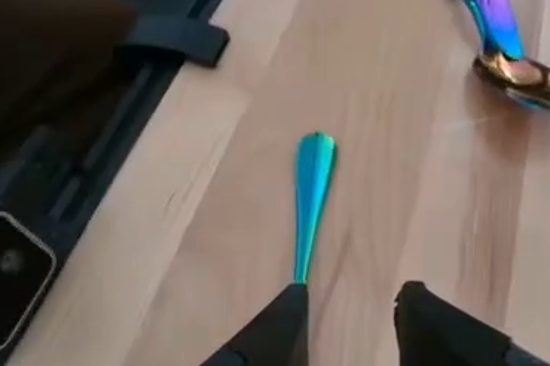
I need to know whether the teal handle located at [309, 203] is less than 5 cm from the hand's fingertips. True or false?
false
